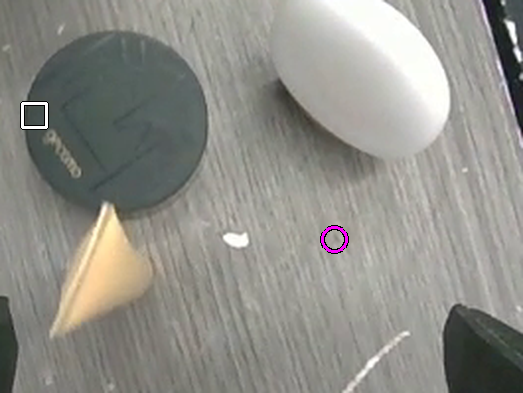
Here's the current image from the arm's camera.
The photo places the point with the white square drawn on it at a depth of 260 millimetres.
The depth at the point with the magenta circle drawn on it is 290 millimetres.
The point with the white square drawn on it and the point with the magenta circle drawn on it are 116 millimetres apart.
